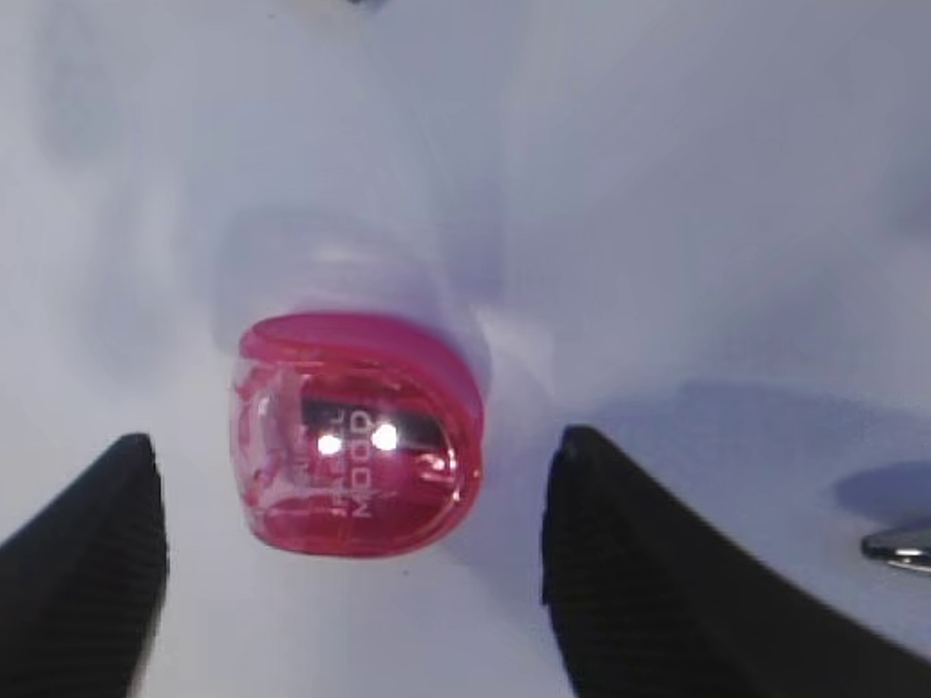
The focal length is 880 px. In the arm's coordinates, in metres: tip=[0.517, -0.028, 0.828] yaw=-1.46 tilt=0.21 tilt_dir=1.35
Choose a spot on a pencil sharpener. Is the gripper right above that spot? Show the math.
Pencil sharpener: at (357, 456)
Where the gripper would land: (365, 400)
Offset right in the image ≈ -0.001 m
Offset up in the image ≈ -0.009 m
Image right, in the arm's axes = (cos(yaw), sin(yaw)) = (cos(-1.46), sin(-1.46)) = (0.111, -0.994)
Image up, in the arm's axes = (-sin(yaw), cos(yaw)) = (0.994, 0.111)
Move = offset right × image right + offset up × image up = -0.001 × (0.111, -0.994) + (-0.009) × (0.994, 0.111) = (-0.009, 0.000) m
Target = tip + move = (0.517, -0.028) + (-0.009, 0.000) = (0.508, -0.028) m
Length of the move = √((-0.009)² + 0.000²) = 0.009 m
Lined up (within 0.02 m)? 0.009 < 0.02, so yes
